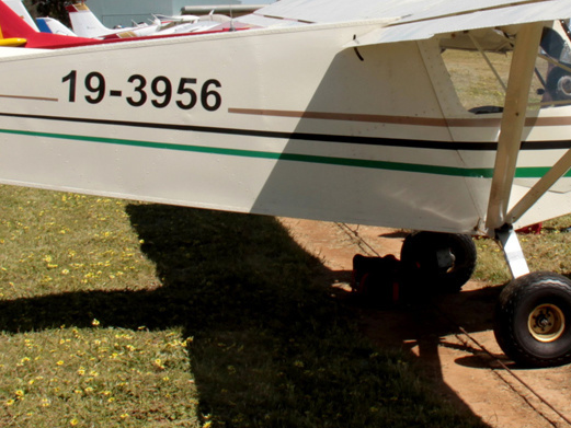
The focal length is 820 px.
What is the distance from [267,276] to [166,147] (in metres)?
2.11

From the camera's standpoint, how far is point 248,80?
542cm

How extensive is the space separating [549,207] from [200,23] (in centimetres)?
2600

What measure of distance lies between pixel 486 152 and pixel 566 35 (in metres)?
1.02

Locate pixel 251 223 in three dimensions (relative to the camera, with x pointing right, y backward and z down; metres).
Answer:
(-0.35, -9.28, 0.08)

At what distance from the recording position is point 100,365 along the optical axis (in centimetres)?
549

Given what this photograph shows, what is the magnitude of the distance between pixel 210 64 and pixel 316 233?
3631 mm

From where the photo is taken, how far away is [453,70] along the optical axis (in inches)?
212

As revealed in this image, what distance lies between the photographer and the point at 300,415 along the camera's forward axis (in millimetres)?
4724

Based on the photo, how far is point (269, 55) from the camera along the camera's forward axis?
538 centimetres

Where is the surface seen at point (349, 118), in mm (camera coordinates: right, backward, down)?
(428, -5387, -635)

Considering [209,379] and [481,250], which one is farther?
[481,250]

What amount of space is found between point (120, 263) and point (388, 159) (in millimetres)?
3332

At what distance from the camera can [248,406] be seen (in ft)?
16.0

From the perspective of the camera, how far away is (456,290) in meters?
6.80

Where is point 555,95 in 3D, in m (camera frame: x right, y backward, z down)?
(1.85, -5.42, -0.81)

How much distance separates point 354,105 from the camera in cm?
537

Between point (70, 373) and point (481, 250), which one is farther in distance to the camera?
point (481, 250)

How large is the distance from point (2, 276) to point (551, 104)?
482 cm

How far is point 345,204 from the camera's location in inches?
217
